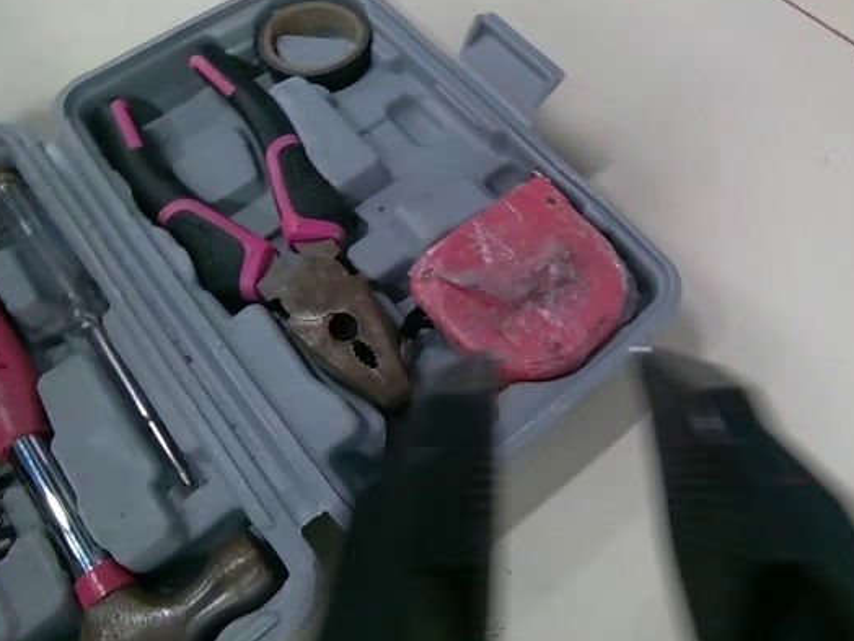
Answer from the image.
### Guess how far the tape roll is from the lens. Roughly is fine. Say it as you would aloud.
twenty-four centimetres

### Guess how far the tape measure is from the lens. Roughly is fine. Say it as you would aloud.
nineteen centimetres

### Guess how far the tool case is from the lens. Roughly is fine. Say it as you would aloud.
twenty-three centimetres

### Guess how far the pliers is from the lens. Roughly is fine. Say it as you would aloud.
nineteen centimetres

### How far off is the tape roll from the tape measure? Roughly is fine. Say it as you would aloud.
fourteen centimetres

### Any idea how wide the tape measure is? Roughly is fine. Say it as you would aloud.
six centimetres

